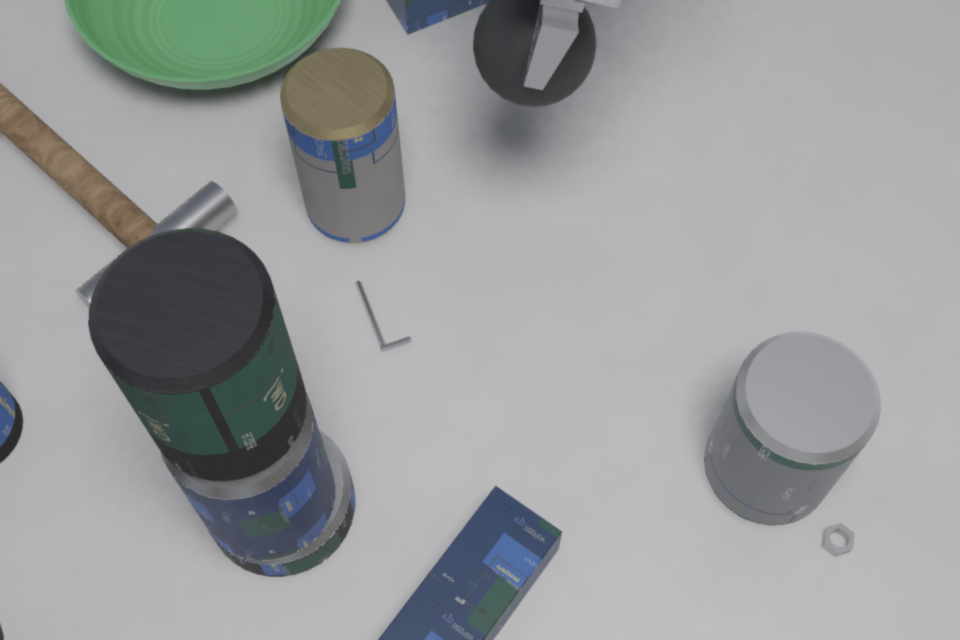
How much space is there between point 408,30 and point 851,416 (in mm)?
429

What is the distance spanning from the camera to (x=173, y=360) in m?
0.469

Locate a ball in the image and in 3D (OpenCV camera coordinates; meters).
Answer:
[512, 51], at (0.017, -0.139, 0.628)

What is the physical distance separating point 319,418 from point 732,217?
29.9 centimetres

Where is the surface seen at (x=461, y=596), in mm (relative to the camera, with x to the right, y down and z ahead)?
(-10, 148, 648)

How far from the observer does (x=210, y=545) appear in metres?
0.697

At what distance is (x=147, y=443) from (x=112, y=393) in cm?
4.1

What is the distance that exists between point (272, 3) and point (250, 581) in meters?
0.422

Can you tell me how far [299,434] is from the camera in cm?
57.3

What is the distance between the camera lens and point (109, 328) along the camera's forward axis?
475 mm

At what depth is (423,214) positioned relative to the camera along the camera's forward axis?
79.9 centimetres

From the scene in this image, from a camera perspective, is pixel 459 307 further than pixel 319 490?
Yes

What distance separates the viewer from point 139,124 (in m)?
0.833

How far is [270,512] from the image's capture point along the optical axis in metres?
0.590

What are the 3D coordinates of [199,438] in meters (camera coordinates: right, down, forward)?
(-0.118, 0.050, 0.510)

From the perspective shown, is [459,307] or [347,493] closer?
[347,493]

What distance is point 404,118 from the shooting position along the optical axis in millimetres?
835

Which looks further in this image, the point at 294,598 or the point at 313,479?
the point at 294,598
